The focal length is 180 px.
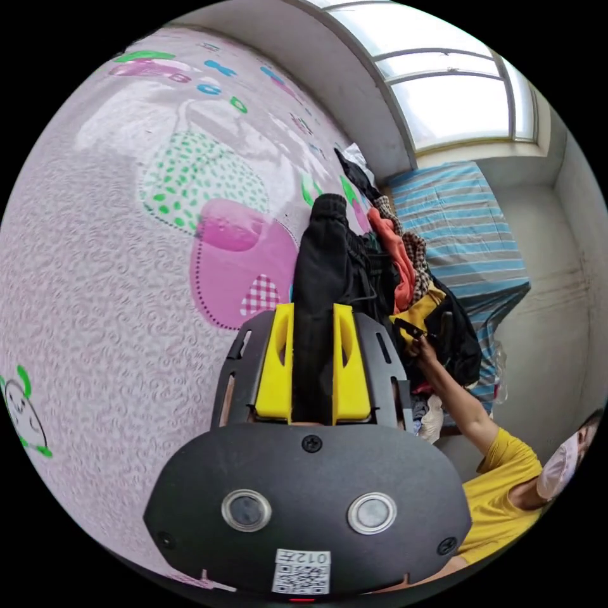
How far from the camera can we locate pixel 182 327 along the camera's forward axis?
0.12m

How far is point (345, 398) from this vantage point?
0.07 metres

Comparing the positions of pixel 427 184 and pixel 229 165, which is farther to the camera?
pixel 427 184

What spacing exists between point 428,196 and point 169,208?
1792 millimetres

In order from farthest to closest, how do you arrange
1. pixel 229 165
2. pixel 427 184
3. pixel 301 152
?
pixel 427 184, pixel 301 152, pixel 229 165

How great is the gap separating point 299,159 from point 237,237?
320 mm

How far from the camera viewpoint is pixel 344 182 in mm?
572

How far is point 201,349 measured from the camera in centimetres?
13.5

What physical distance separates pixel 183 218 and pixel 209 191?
51 mm

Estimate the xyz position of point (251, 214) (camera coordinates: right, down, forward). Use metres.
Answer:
(-0.071, -0.122, 0.203)

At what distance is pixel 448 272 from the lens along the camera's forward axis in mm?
1038

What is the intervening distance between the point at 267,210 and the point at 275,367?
0.23m

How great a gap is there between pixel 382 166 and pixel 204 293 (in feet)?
6.12

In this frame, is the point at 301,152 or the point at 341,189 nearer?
the point at 301,152

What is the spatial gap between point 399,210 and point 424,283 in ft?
3.43

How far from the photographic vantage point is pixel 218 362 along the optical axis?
14.5cm

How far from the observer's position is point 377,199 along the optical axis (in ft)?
2.77

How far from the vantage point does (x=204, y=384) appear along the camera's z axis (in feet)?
0.43

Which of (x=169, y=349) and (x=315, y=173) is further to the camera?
(x=315, y=173)

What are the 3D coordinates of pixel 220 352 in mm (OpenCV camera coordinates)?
(-80, 39, 148)

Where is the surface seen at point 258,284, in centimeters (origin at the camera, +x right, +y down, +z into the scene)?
(-5.6, -2.9, 19.8)

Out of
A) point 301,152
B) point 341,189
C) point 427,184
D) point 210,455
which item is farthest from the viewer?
point 427,184

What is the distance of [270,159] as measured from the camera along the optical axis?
250 millimetres
